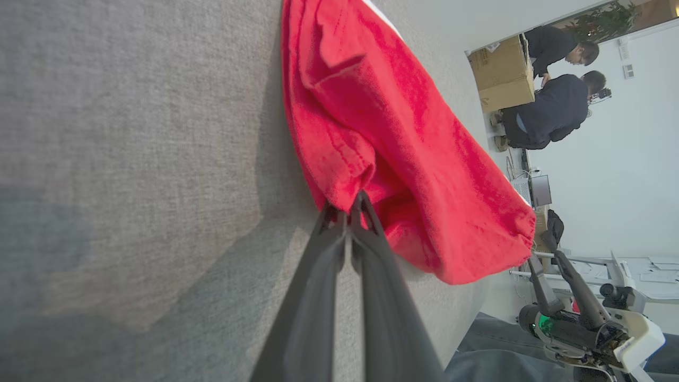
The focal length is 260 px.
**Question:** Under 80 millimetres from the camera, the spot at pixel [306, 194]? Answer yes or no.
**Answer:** No.

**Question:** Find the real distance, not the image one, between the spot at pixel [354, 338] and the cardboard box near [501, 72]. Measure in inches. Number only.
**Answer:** 46.7

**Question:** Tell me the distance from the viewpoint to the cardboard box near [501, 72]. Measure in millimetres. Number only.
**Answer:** 996

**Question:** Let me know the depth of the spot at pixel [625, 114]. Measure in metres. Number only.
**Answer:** 2.526

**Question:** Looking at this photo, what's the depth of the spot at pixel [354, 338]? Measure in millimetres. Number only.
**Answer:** 144

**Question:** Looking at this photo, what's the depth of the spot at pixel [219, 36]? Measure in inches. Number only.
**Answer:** 4.1

